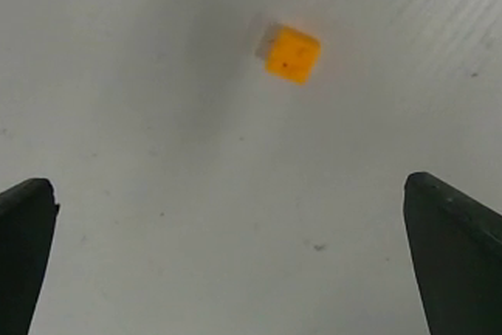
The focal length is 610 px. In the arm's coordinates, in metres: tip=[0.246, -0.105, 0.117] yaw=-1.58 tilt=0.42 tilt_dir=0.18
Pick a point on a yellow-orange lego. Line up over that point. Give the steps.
Yellow-orange lego: pixel (293, 56)
Spot straight below the gripper: (256, 47)
Gap right in the picture ≈ 0.015 m
Gap up in the picture ≈ -0.001 m
Picture right, in the arm's axes = (cos(yaw), sin(yaw)) = (cos(-1.58), sin(-1.58)) = (-0.009, -1.000)
Picture up, in the arm's axes = (-sin(yaw), cos(yaw)) = (1.000, -0.009)
Move = gap right × picture right + gap up × picture up = 0.015 × (-0.009, -1.000) + (-0.001) × (1.000, -0.009) = (-0.001, -0.015) m
Goal = tip + move = (0.246, -0.105) + (-0.001, -0.015) = (0.245, -0.120) m
Length of the move = √((-0.001)² + (-0.015)²) = 0.015 m
Lined up before the move (within 0.02 m)? 0.015 < 0.02, so yes
